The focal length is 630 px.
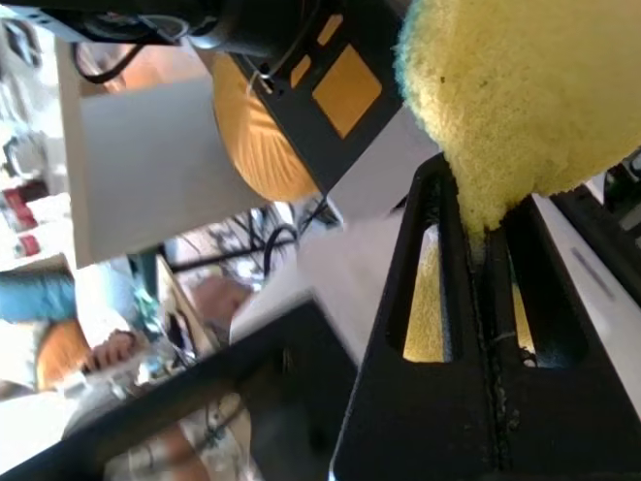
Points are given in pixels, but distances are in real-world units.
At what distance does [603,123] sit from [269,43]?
40.8cm

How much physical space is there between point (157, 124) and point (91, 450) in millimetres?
1558

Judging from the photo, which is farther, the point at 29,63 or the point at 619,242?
the point at 29,63

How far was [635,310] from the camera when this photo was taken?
35.6cm

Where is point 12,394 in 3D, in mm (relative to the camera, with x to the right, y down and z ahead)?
(-1890, 947, 4245)

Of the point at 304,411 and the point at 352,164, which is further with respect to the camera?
the point at 352,164

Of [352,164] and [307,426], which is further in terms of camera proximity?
[352,164]

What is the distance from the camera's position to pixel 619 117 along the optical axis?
12.0 cm

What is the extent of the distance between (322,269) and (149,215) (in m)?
1.524

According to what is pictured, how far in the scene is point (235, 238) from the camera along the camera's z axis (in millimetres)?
2379

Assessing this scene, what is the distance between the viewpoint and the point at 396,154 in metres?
0.462

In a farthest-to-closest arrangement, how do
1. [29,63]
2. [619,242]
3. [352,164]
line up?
[29,63] > [352,164] > [619,242]

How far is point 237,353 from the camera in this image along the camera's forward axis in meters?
0.217

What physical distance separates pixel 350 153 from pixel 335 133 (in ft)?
0.080

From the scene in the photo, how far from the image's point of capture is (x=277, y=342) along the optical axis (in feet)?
0.721

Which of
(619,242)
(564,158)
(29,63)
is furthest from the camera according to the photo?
(29,63)

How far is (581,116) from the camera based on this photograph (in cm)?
11.7

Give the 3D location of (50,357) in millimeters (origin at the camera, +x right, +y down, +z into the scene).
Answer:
(-1548, 673, 3941)

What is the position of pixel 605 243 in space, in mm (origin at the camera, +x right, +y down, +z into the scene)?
(184, 3, 384)

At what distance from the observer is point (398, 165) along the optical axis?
1.514ft

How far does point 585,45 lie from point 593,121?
15 millimetres

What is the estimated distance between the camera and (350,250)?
0.251 m

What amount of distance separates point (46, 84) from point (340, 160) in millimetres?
1061
